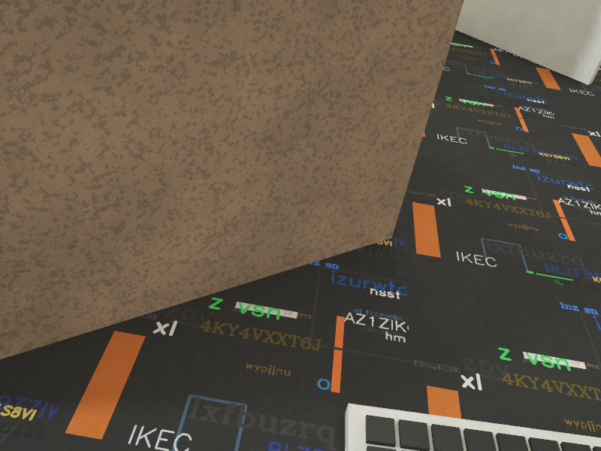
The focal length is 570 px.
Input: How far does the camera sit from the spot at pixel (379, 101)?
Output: 14.6 in.
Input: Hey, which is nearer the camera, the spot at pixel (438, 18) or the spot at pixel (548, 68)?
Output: The spot at pixel (438, 18).
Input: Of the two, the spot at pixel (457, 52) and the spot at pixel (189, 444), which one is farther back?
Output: The spot at pixel (457, 52).
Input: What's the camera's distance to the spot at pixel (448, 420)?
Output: 13.0 in.
